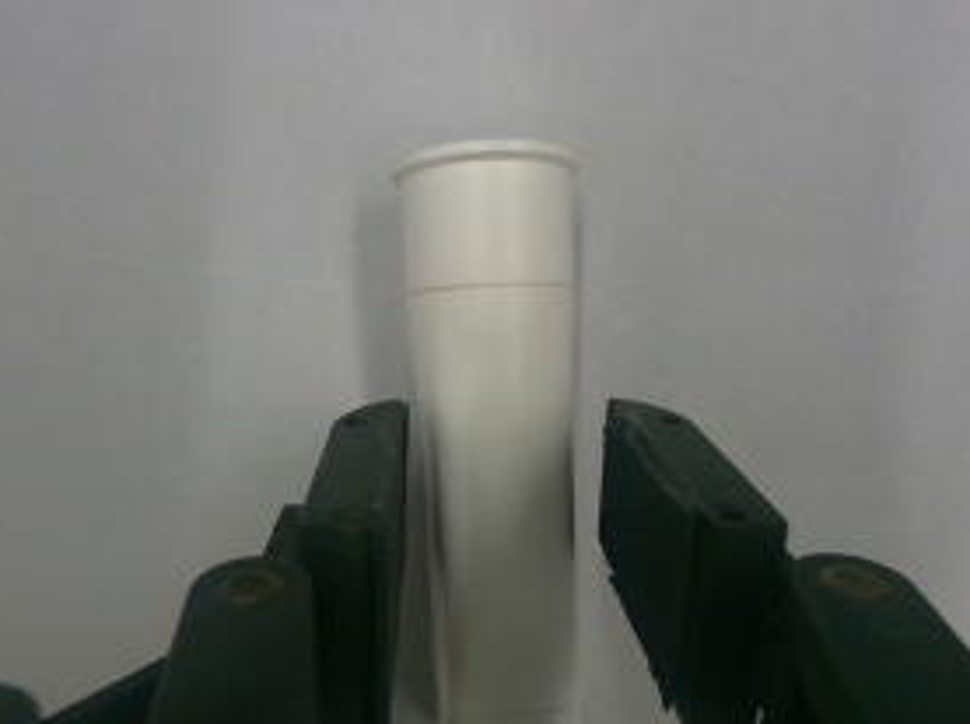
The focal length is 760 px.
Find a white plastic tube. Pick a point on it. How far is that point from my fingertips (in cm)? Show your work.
Where the fingertips would meet: at (496, 462), depth ≈ 11.2 cm
White plastic tube: at (485, 190), depth ≈ 10.1 cm
Forward = object depth − fingertip depth = 10.1 − 11.2 = -1.1 cm
Right of the fingertips ≈ -0.2 cm
Down from the fingertips ≈ -3.7 cm
Distance = √(forward² + right² + down²) = √((-1.1)² + (-0.2)² + (-3.7)²) = 3.9 cm
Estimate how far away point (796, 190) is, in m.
0.127
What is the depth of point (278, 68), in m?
0.122
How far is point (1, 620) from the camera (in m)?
0.124
